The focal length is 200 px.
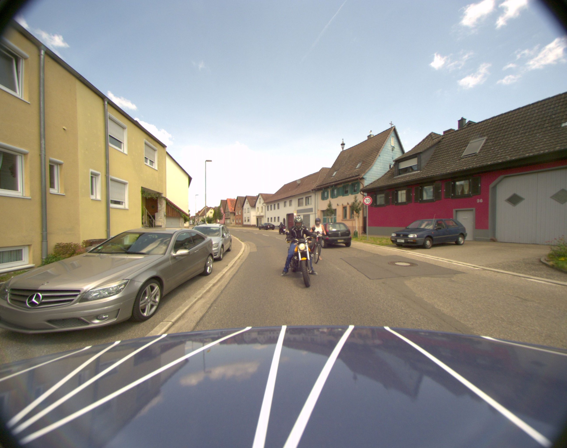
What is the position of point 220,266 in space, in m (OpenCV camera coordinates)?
(-2.45, 1.56, 7.63)

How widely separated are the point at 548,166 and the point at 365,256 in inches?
391

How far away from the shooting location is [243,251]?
12.0 m

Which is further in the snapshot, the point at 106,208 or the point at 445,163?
the point at 445,163

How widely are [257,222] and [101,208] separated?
44929 millimetres

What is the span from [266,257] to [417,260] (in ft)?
20.7

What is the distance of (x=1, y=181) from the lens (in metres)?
5.76

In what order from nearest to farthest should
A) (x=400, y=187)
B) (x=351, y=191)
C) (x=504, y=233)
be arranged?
(x=504, y=233) < (x=400, y=187) < (x=351, y=191)

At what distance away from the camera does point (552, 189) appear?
956 centimetres

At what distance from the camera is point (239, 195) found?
2712 inches

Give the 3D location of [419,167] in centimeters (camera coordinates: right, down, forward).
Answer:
(1041, -450, 1536)

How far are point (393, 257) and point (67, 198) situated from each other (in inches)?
489

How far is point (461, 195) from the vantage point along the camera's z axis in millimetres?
13392

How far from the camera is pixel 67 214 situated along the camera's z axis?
689cm

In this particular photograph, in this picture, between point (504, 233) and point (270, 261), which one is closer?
point (270, 261)

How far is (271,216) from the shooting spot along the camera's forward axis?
45.2 meters

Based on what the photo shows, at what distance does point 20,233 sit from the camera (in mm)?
5510

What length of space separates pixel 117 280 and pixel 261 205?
159 feet

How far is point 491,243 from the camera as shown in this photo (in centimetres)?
1136

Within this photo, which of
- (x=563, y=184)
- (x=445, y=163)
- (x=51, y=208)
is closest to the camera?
(x=51, y=208)

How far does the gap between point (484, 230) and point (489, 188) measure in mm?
2465

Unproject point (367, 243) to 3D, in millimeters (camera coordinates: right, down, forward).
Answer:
(5293, 1122, 12713)

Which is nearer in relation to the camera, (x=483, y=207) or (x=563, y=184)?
(x=563, y=184)
